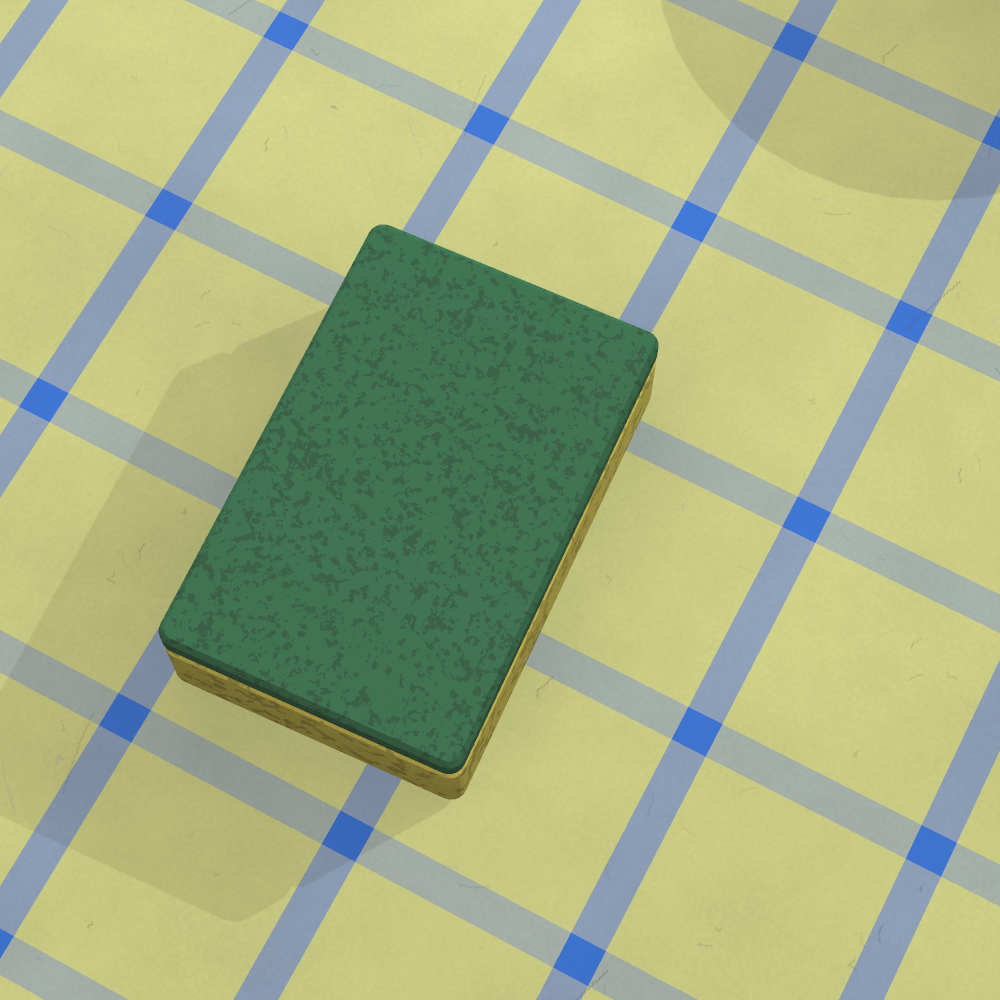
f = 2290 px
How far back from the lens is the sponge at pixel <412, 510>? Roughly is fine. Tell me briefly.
Roughly 41 cm.
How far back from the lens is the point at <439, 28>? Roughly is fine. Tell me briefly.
Roughly 48 cm.
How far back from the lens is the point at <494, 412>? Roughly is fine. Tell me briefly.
Roughly 42 cm.
